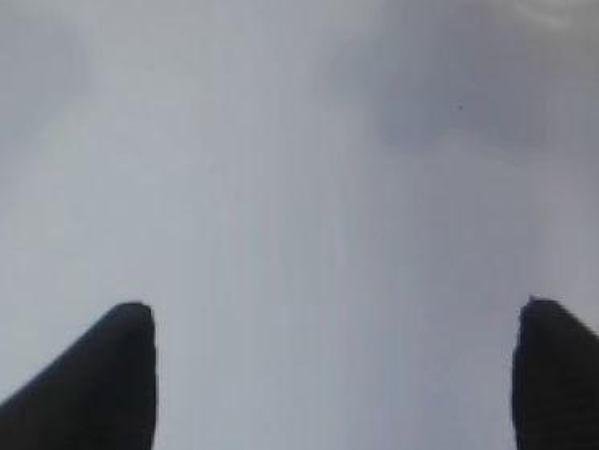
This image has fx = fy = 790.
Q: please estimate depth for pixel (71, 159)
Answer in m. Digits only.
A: 0.297
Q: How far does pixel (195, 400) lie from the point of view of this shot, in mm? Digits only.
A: 306
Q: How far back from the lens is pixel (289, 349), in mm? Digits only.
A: 309
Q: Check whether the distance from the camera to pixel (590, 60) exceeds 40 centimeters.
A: No
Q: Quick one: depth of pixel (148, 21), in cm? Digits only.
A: 29.7
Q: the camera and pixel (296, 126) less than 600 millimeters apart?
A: Yes
